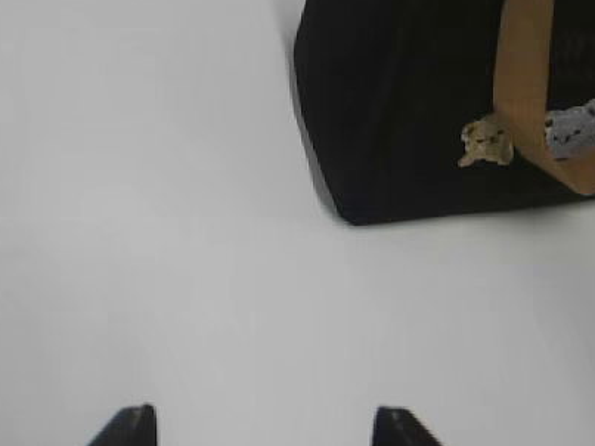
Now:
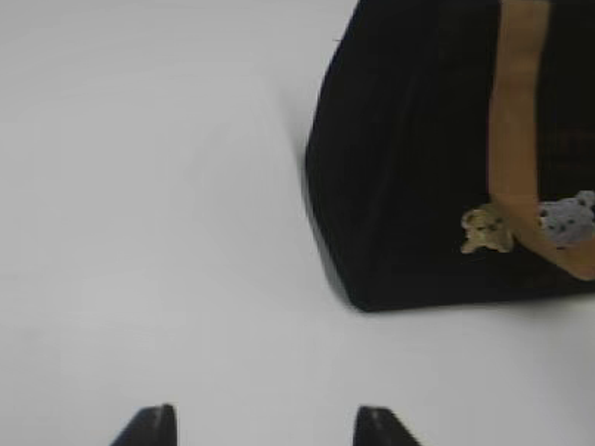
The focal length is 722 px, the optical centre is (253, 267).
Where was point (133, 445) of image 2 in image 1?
on the gripper
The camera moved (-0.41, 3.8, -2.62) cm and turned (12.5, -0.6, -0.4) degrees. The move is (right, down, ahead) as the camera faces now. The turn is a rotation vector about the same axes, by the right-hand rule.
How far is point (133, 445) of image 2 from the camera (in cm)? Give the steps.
Same point in image 1: it moves with the camera, so can't triangulate
Depth by eye ≈ 10.2 cm
